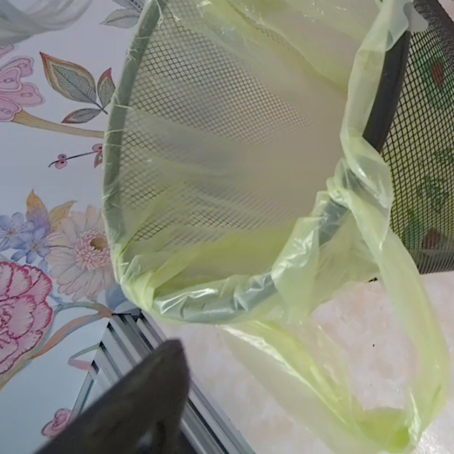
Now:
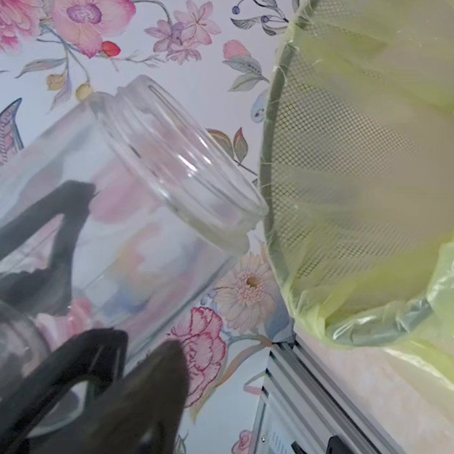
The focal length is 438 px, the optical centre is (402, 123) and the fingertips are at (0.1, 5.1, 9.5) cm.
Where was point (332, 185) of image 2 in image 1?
[199, 145]
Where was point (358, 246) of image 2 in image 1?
[218, 215]
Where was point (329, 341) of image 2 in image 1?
[157, 314]
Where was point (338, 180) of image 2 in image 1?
[208, 140]
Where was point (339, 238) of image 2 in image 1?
[197, 203]
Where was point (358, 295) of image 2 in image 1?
[199, 266]
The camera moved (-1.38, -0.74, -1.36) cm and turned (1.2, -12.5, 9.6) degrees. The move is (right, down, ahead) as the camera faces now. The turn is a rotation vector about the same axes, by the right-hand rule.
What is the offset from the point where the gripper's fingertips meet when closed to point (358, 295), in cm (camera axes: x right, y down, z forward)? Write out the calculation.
Same point in image 1: (199, 266)
Lens distortion: small
With the camera's turn undone = (199, 266) rotated by (-1.2, 12.5, -9.6) degrees = (330, 289)
Parallax in x = 330 - 358 = -28 px
Pixels from centre = 330 - 402 = -72 px
Depth = (focal length · move right - pixels from centre · move ahead) / parallax = (438 · (-1.38) - (-72) · (-1.36)) / (-28) = (-604.44 - 97.92) / (-28) = -702.36 / (-28) = 25.1 cm
Right of the camera ≈ -2.5 cm
Down from the camera ≈ 9.2 cm
Offset = (right, down, depth) - fingertips = (-2.5, 9.2, 25.1) - (0.1, 5.1, 9.5) = (-2.6, 4.1, 15.6) cm
Would the fingertips close on that exact spot? no
